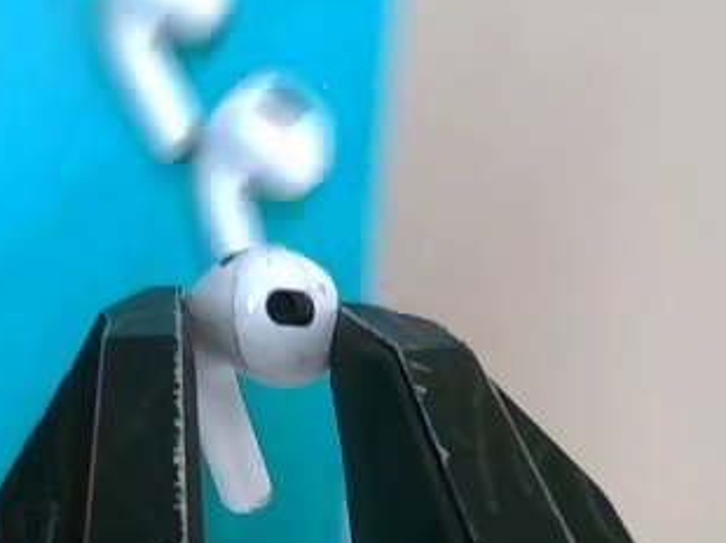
[INFO] farther item, the earbuds located at (258, 314) vs point (230, 190): point (230, 190)
[INFO] point (385, 321) distance to camera: 3.6 in
[INFO] distance from point (165, 410) to the earbuds located at (258, 314): 1.2 in
[INFO] distance point (364, 429) to point (127, 518): 1.2 in
[INFO] extra depth of point (282, 345) over point (165, 410): 1.2 in
[INFO] point (364, 429)/point (127, 518) closer to camera: point (127, 518)
